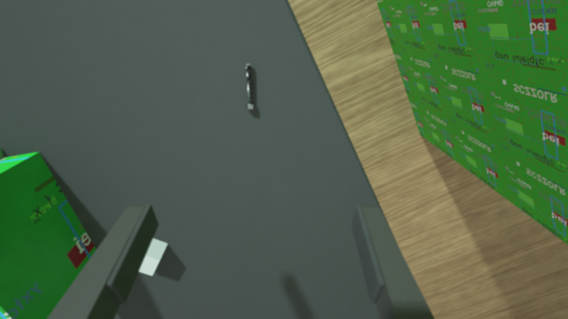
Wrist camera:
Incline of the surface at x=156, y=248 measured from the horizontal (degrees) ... 90 degrees
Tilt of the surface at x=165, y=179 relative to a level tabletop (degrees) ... 0 degrees
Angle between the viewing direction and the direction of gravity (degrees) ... 26 degrees
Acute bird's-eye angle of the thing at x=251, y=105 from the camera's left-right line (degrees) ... 90 degrees
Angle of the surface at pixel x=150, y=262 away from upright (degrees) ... 89 degrees
